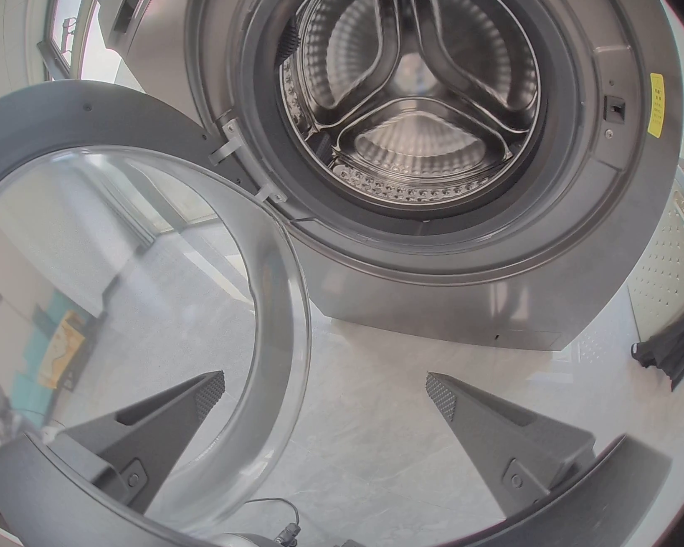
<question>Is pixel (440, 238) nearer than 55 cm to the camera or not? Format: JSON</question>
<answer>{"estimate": true}</answer>
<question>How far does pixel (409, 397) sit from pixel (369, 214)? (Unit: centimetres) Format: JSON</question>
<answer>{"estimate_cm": 36.0}</answer>
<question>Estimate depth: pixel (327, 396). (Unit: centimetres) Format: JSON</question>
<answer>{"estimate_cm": 45.7}</answer>
